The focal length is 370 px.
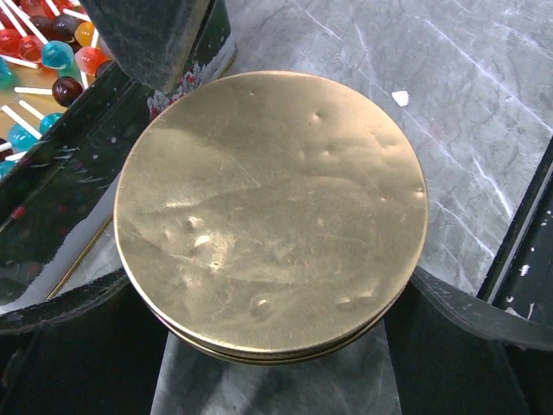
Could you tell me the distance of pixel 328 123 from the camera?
0.105 meters

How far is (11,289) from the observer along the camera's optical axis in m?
0.141

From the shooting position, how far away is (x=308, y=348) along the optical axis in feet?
0.265

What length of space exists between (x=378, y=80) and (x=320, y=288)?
0.144 metres

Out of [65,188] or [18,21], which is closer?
[65,188]

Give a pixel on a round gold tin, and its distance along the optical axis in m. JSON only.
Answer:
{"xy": [268, 216], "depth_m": 0.094}

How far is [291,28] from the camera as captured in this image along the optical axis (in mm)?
212

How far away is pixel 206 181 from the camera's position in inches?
3.90

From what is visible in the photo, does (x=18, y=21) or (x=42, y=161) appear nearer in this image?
(x=42, y=161)

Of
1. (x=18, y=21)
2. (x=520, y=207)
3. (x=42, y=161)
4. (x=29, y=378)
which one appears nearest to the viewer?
(x=29, y=378)

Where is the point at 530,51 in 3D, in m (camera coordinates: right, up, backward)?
(0.138, 0.085, -0.194)

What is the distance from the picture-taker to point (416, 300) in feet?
0.313

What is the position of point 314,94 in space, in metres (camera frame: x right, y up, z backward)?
(0.011, 0.033, -0.110)

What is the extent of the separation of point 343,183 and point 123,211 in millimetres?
57

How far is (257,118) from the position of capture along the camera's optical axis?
4.21 inches

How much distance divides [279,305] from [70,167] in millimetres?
98

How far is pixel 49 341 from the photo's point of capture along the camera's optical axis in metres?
0.067
